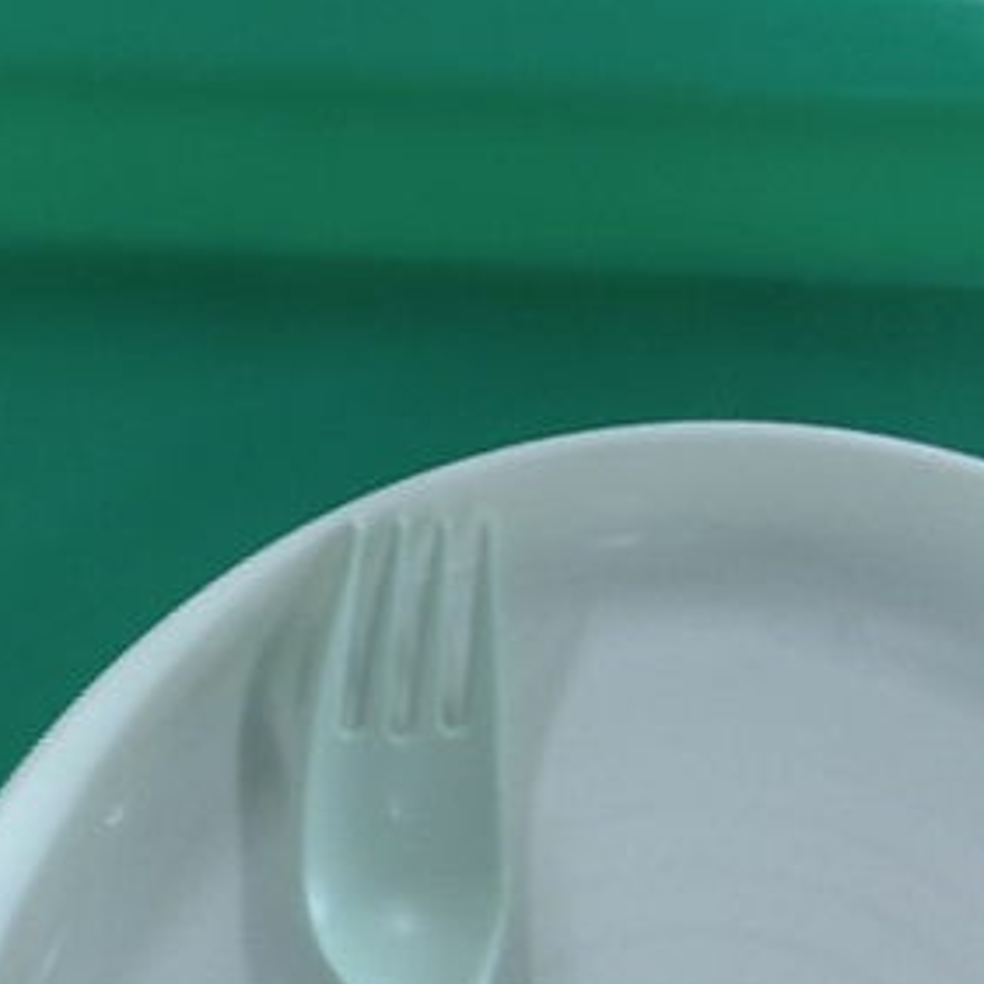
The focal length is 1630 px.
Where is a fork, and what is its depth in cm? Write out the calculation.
Pixel: (407, 870)
Edge pixels: (323, 957), (495, 957)
Apparent size = 495 - 323 = 172 px
Real size ≈ 1.8 cm
Depth = focal length × real size / apparent size = 1630 × 1.8 / 172 = 17.1 cm
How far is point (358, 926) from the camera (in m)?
0.175
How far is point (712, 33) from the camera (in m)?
0.166
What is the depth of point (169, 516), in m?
0.190
